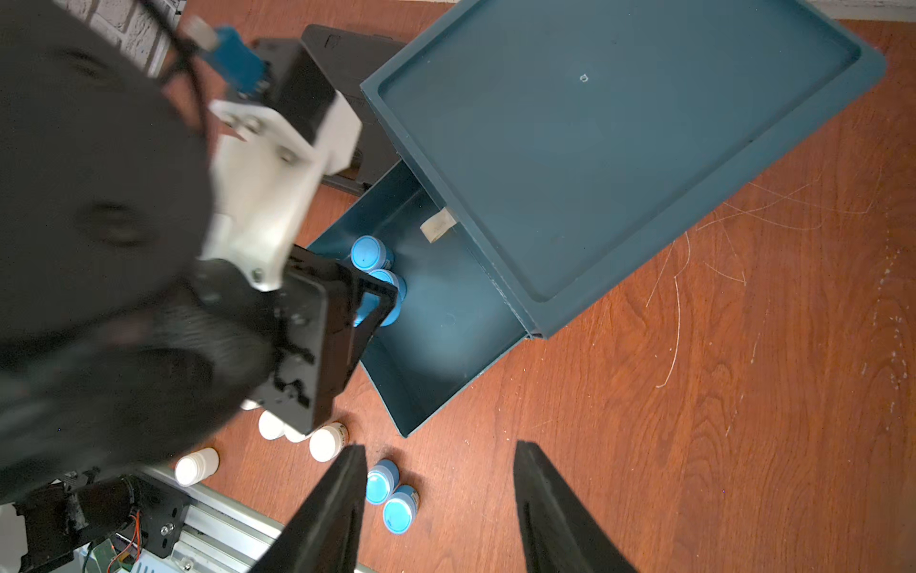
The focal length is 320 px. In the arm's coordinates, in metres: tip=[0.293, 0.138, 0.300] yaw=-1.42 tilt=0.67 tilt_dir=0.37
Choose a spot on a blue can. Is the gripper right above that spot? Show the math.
Blue can: at (383, 478)
Going straight down, the gripper lands at: (488, 379)
Offset right in the picture ~ -0.115 m
Offset up in the picture ~ -0.099 m
Picture right, in the arm's axes = (cos(yaw), sin(yaw)) = (cos(-1.42), sin(-1.42)) = (0.150, -0.989)
Picture up, in the arm's axes = (-sin(yaw), cos(yaw)) = (0.989, 0.150)
Move = offset right * picture right + offset up * picture up = -0.115 * (0.150, -0.989) + (-0.099) * (0.989, 0.150) = (-0.115, 0.099) m
New position = tip + move = (0.293, 0.138) + (-0.115, 0.099) = (0.178, 0.237) m
Length of the move = sqrt((-0.115)**2 + 0.099**2) = 0.152 m
Lined up (within 0.02 m)? 0.152 >= 0.02, so no
